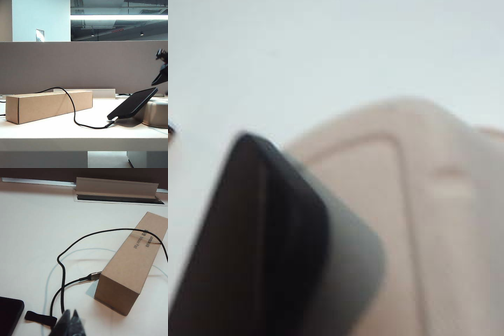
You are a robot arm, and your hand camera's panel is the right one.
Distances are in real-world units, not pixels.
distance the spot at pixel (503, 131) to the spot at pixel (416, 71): 2 inches
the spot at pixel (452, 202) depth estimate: 6 inches
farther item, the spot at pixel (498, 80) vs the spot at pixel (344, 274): the spot at pixel (498, 80)
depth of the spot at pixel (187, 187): 12 inches
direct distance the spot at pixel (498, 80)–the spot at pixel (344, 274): 4 inches
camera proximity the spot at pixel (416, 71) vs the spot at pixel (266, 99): the spot at pixel (416, 71)
